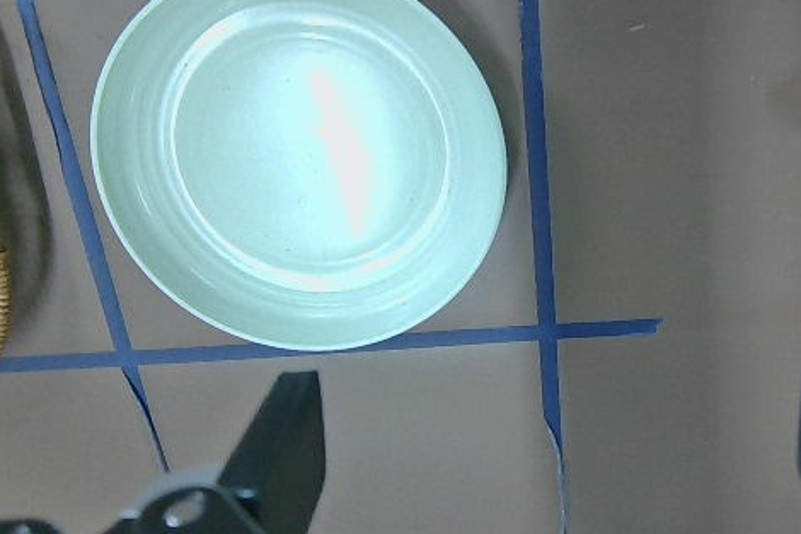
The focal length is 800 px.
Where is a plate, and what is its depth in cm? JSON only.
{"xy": [297, 140], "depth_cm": 39.4}
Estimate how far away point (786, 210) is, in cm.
41.2
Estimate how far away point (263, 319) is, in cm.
41.5
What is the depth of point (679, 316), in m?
0.435
